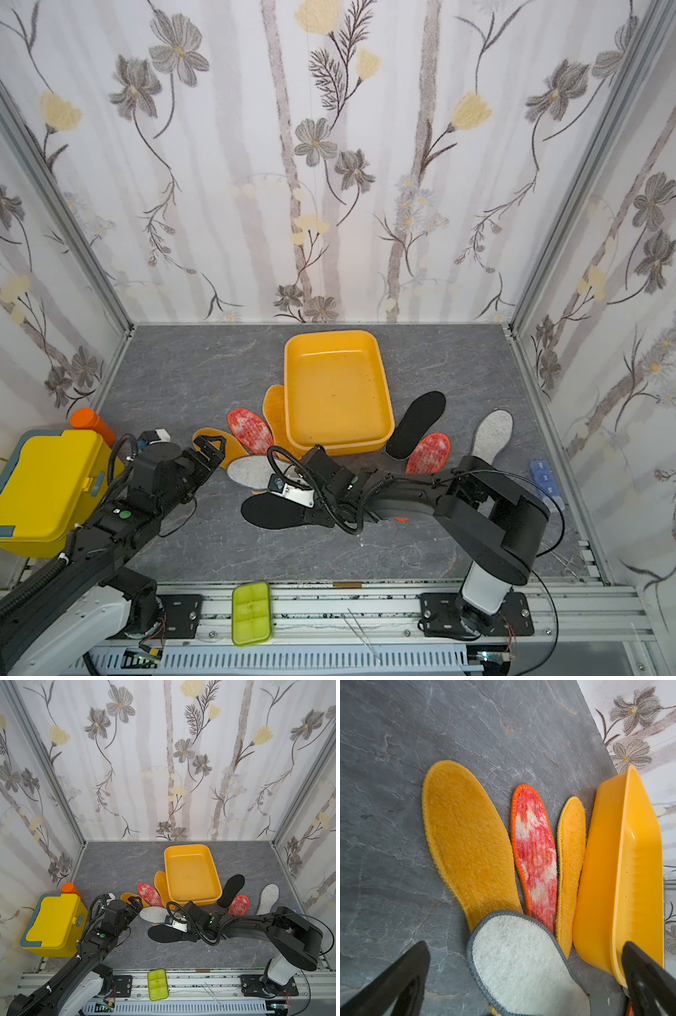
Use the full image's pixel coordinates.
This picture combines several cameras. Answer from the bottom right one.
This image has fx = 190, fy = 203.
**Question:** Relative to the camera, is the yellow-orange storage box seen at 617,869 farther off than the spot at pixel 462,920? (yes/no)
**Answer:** yes

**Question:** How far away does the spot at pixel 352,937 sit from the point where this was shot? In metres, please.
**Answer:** 0.13 m from the camera.

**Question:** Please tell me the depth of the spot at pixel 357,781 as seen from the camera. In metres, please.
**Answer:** Depth: 0.14 m.

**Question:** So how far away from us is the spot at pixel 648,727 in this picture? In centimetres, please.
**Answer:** Approximately 40 cm.

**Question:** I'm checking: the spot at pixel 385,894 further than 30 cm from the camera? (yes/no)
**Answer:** no

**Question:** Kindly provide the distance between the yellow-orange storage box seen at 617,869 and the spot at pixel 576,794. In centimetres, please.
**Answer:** About 15 cm, straight-line.

